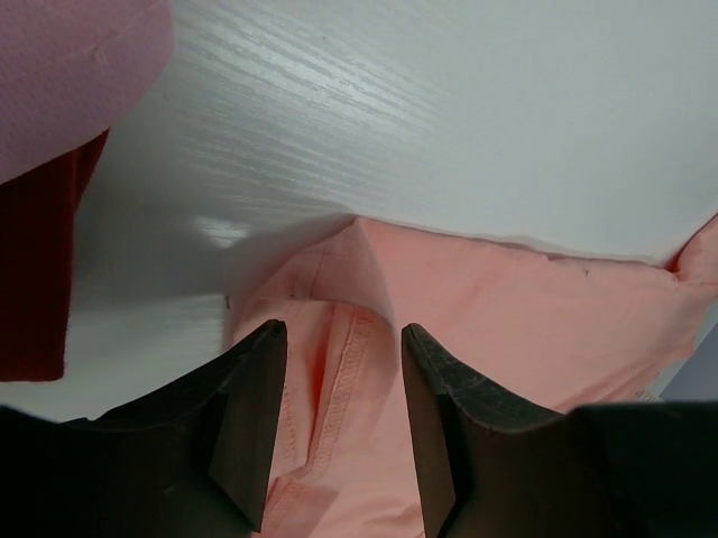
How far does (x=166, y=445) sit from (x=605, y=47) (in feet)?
0.741

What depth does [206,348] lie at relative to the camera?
160mm

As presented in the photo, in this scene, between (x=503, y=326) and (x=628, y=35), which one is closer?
(x=628, y=35)

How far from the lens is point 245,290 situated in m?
0.156

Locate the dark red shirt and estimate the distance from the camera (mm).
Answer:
(39, 269), 89 mm

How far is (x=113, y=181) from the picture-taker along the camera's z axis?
0.114 m

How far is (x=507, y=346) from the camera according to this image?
29.8 cm

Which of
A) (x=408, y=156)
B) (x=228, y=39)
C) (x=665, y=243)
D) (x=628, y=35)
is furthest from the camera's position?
(x=665, y=243)

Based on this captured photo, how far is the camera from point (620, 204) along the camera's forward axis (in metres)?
0.282

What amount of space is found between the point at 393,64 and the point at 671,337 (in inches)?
22.26

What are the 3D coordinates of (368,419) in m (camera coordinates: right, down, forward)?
(0.003, 0.066, 0.199)

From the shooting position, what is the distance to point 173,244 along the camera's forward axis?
0.132 m

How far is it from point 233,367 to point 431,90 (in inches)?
4.54

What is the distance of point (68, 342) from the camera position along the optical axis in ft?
0.427

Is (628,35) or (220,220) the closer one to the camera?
(220,220)

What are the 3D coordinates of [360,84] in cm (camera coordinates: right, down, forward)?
(-0.1, -6.0, 13.8)

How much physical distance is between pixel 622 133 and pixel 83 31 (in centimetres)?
25.6

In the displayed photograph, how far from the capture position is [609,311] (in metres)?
0.370

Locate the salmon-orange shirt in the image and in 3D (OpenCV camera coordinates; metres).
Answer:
[505,325], at (0.091, 0.032, 0.279)

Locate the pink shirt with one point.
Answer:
(67, 79)
